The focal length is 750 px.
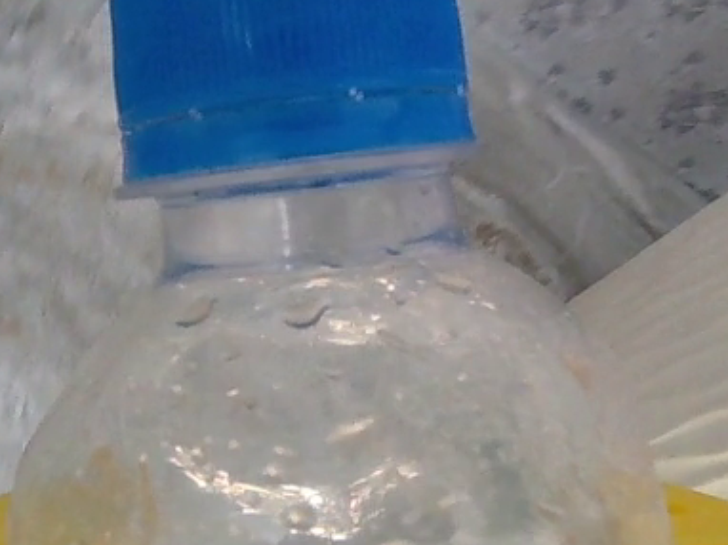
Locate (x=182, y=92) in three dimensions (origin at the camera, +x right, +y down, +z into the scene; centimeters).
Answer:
(-1.8, -1.8, 7.4)

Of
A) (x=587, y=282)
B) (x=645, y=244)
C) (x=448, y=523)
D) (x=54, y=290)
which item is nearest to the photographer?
(x=448, y=523)

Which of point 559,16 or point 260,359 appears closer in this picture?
point 260,359

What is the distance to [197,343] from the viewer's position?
0.246 feet

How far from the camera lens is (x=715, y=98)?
479mm

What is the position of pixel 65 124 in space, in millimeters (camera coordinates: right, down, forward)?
(-132, -65, 322)

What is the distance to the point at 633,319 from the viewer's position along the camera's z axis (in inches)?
12.23

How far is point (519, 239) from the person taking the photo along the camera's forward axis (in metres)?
0.418

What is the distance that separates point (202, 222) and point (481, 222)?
0.341 metres

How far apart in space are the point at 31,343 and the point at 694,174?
0.448m

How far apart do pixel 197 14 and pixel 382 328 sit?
0.036 m

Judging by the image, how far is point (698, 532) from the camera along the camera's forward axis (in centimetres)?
7.3

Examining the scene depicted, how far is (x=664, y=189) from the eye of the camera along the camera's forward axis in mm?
499

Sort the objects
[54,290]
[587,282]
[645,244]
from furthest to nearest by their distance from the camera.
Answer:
[645,244] → [587,282] → [54,290]

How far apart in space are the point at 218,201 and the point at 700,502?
0.059 metres

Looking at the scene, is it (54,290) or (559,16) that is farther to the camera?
(559,16)

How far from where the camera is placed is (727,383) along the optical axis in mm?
250

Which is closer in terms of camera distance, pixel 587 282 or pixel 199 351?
pixel 199 351

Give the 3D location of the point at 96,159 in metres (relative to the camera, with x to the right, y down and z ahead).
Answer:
(-0.117, -0.050, 0.322)

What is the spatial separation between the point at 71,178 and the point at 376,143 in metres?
0.272

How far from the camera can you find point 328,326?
2.92 inches

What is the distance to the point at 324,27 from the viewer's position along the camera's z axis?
7.2cm

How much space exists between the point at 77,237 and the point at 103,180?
0.099 ft
